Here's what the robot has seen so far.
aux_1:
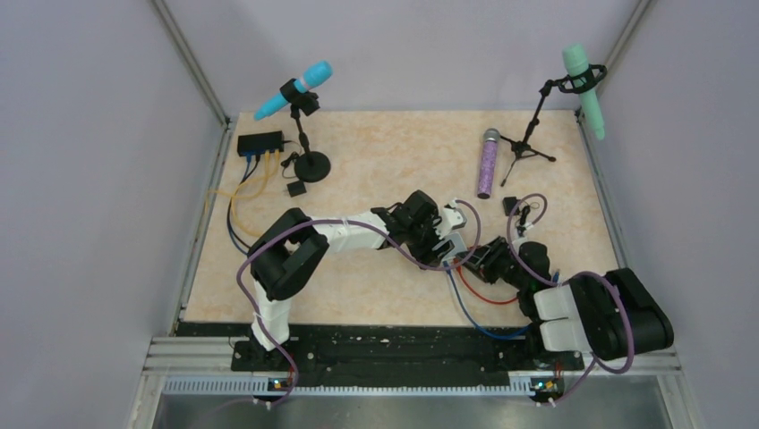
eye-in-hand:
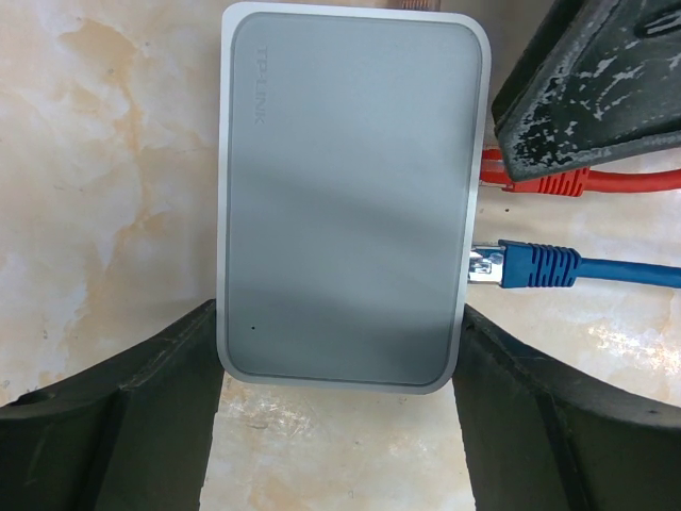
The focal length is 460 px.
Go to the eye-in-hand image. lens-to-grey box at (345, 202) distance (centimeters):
12
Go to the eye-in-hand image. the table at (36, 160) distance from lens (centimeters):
14
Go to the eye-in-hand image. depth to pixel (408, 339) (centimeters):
13
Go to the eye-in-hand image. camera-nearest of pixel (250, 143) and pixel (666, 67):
pixel (666, 67)
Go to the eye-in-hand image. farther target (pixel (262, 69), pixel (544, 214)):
pixel (544, 214)
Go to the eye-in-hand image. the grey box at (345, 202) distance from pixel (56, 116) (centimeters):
9
